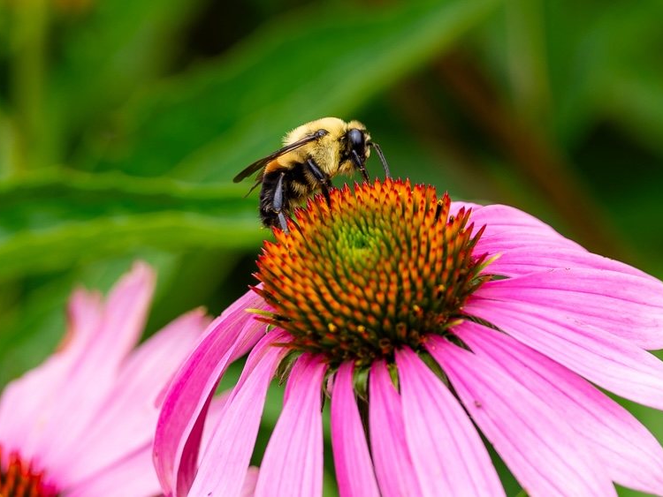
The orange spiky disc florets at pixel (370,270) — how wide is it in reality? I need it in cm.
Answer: roughly 3.0 cm
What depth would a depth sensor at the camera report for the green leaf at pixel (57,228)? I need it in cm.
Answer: roughly 27.8 cm
